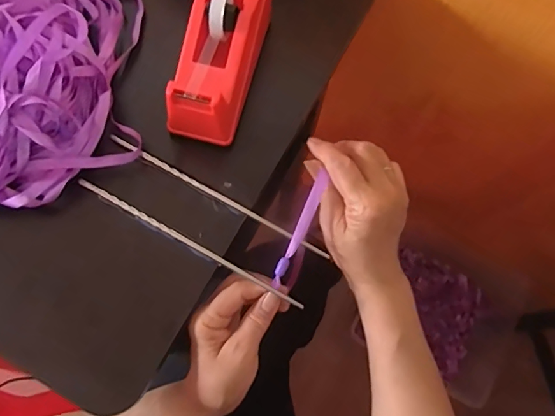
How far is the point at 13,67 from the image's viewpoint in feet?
1.222

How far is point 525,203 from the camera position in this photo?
84.0cm

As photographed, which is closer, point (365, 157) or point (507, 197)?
point (365, 157)

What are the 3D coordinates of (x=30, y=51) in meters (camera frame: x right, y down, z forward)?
(-0.210, -0.133, 0.381)

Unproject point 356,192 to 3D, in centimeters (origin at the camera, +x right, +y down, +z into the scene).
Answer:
(6.3, -1.2, 37.5)

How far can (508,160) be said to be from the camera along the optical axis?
74.2cm

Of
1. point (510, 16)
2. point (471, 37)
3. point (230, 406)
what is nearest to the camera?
point (230, 406)

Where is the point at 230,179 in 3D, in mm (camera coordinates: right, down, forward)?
(-43, -25, 415)

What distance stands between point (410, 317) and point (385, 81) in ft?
1.273

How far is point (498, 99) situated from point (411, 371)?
0.404m

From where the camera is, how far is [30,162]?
1.267ft

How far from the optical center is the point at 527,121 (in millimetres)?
636

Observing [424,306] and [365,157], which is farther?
[424,306]

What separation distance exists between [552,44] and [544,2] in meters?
0.054

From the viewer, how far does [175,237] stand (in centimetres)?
38.9

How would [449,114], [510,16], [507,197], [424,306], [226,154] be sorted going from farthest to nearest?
1. [424,306]
2. [507,197]
3. [449,114]
4. [510,16]
5. [226,154]

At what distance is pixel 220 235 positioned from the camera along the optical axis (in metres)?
0.398

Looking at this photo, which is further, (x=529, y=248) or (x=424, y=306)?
(x=424, y=306)

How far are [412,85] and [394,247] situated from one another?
34.0 centimetres

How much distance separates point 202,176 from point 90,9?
8.20 inches

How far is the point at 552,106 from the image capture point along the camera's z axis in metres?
0.586

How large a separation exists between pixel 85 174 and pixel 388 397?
328 mm

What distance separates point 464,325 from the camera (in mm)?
1117
